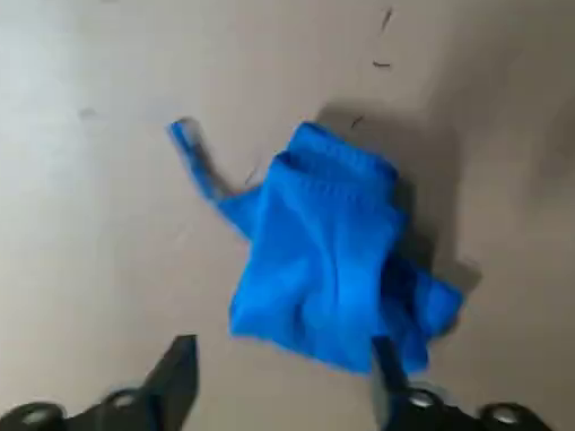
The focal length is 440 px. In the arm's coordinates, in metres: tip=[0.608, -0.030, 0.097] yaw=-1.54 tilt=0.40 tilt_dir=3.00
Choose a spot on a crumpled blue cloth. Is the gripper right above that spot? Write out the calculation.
Crumpled blue cloth: pixel (332, 258)
Going straight down, the gripper lands at: (300, 253)
Gap right in the image ≈ 0.015 m
Gap up in the image ≈ 0.002 m
Image right, in the arm's axes = (cos(yaw), sin(yaw)) = (cos(-1.54), sin(-1.54)) = (0.031, -1.000)
Image up, in the arm's axes = (-sin(yaw), cos(yaw)) = (1.000, 0.031)
Move = gap right × image right + gap up × image up = 0.015 × (0.031, -1.000) + 0.002 × (1.000, 0.031) = (0.002, -0.015) m
Target = tip + move = (0.608, -0.030) + (0.002, -0.015) = (0.610, -0.045) m
Distance to move = √(0.002² + (-0.015)²) = 0.015 m
Lined up (within 0.02 m)? 0.015 < 0.02, so yes
